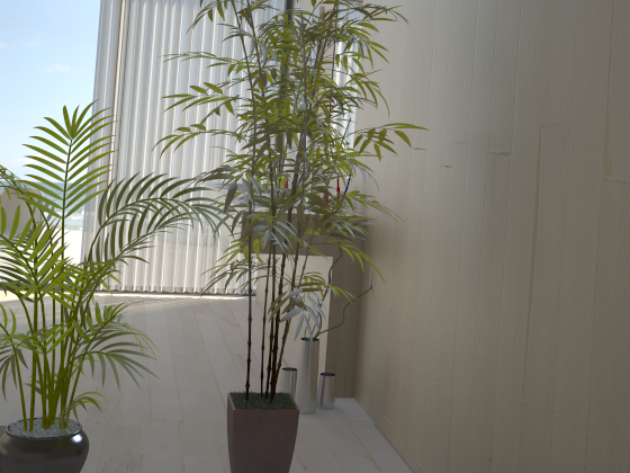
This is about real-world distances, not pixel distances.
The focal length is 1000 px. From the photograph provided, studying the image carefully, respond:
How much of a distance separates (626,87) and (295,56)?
4.12 ft

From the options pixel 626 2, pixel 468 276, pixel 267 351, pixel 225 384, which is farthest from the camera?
pixel 267 351

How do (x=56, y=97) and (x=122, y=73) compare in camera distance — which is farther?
(x=56, y=97)

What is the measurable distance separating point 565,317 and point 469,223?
0.72m

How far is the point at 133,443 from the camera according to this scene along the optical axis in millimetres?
3626

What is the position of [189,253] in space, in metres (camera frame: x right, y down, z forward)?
(-0.82, 0.11, 6.73)

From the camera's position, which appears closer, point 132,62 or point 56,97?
point 132,62

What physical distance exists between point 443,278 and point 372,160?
1130mm

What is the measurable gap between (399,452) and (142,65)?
3.73 metres

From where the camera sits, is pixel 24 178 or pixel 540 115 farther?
pixel 24 178

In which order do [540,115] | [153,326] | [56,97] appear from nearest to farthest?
[540,115]
[153,326]
[56,97]

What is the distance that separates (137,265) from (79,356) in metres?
3.73

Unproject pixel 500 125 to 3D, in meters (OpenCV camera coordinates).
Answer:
(0.52, -0.31, 2.76)

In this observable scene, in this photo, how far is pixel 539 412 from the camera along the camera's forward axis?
244 centimetres

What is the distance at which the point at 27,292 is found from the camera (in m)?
2.88

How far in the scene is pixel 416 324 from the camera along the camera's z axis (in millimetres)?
3492

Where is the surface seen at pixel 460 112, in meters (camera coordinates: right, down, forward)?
(0.46, -0.39, 3.10)

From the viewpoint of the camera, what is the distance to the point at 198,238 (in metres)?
6.69

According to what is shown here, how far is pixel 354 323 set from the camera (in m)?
4.35

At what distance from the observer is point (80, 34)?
645 inches

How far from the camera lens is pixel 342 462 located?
3.53m

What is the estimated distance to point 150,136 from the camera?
6.57 m

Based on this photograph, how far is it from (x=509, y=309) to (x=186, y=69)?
432 cm
